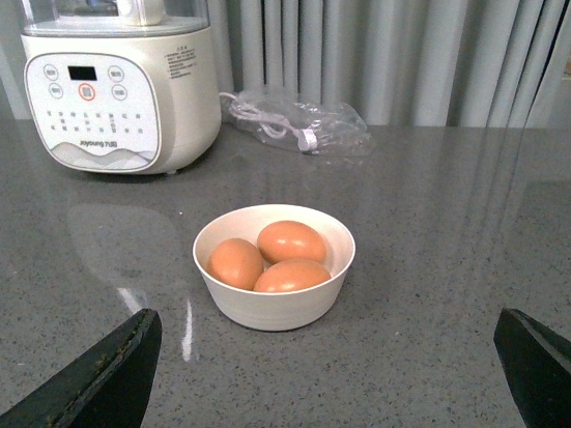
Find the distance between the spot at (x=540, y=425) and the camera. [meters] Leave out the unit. 0.083
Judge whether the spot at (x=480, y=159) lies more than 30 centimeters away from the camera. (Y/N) Y
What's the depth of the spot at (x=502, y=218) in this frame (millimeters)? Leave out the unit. 433
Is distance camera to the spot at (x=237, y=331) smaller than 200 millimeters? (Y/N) N
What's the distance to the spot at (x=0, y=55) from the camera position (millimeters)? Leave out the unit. 693
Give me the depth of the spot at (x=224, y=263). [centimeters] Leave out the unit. 29.3
